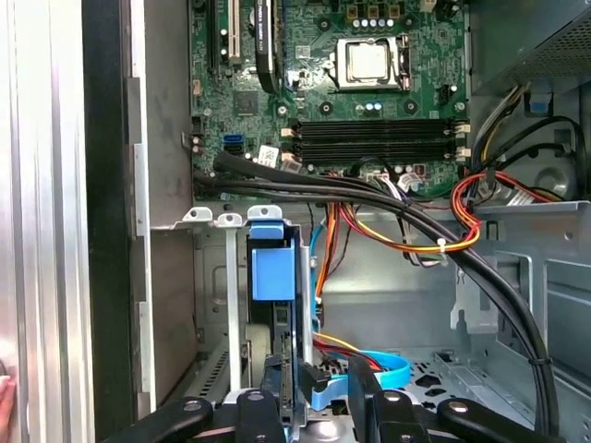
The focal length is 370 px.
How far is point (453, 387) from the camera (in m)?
0.283
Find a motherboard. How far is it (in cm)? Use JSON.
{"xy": [308, 87], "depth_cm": 32.3}
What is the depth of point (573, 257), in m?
0.201
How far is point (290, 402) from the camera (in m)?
0.192
